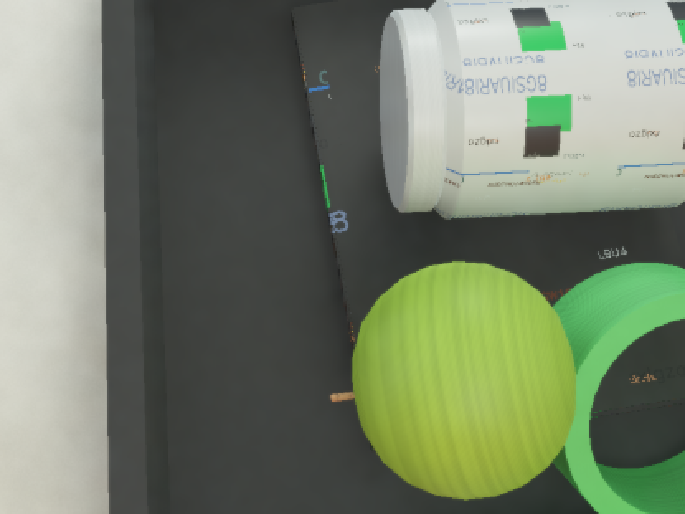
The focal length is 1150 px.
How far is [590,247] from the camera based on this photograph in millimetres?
503

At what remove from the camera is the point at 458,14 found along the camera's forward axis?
1.446ft

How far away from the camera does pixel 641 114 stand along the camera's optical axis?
43.4cm

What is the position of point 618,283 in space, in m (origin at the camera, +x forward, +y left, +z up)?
(0.437, -0.102, -0.010)

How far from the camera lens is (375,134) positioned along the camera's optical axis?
52.0cm

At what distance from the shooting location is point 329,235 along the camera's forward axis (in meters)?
0.514

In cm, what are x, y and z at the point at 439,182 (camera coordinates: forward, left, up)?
(44.3, -3.7, 2.8)

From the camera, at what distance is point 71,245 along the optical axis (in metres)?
0.514

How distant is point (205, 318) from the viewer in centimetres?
49.9

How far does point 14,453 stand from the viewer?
479 mm

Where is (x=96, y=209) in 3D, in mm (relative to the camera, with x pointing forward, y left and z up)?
(521, 113, 22)

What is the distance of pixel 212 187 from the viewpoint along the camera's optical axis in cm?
52.2
